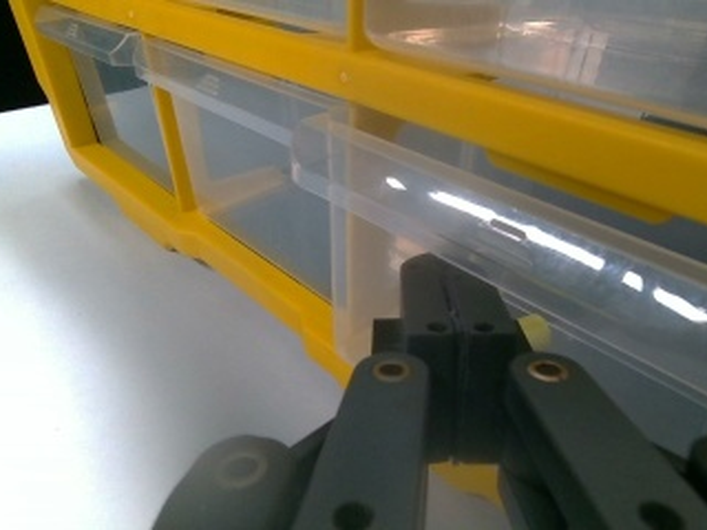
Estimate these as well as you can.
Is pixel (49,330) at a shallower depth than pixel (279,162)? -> no
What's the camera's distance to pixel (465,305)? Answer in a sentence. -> The depth is 8.4 cm.
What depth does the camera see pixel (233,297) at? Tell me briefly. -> 22.8 cm from the camera.
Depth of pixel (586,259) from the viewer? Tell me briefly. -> 6.9 cm from the camera.
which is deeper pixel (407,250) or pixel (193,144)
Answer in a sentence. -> Pixel (193,144) is more distant.
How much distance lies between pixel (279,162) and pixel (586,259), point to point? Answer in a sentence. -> I get 12.8 cm.
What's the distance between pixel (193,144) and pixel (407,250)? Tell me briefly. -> ~13.9 cm
